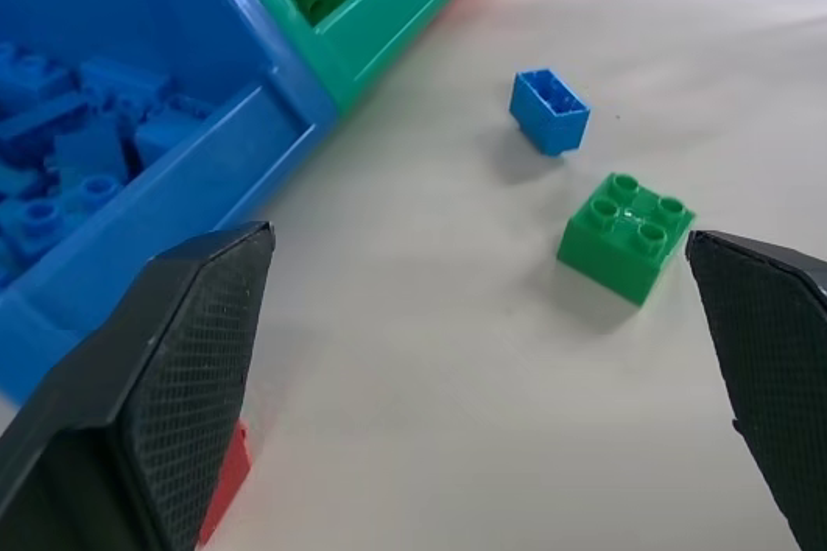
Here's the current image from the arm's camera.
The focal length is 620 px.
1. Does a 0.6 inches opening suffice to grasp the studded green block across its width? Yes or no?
No.
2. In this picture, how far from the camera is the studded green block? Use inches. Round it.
8
